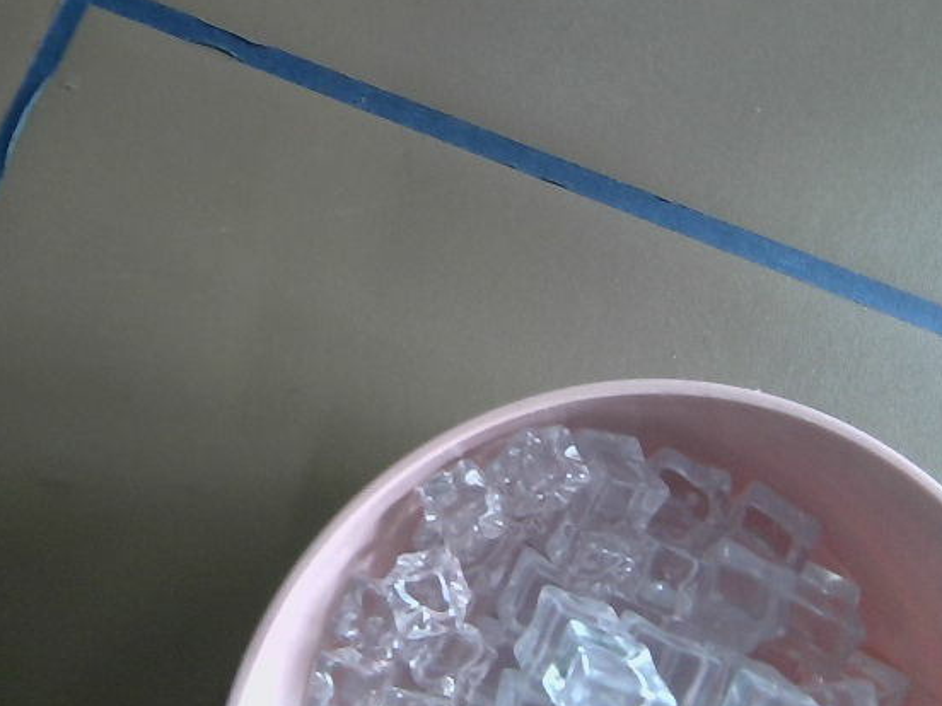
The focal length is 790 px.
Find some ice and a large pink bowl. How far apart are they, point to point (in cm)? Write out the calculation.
Ice: at (768, 522), depth ≈ 23.1 cm
Large pink bowl: at (883, 512), depth ≈ 20.4 cm
Gap in the image plane ≈ 2.0 cm
Depth gap = 23.1 - 20.4 = 2.7 cm
Straight-line distance = √(gap in the image plane² + depth gap²) = √(2.0² + 2.7²) = 3.4 cm
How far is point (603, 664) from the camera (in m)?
0.205
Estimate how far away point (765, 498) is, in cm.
23.2
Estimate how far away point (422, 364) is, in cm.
28.3
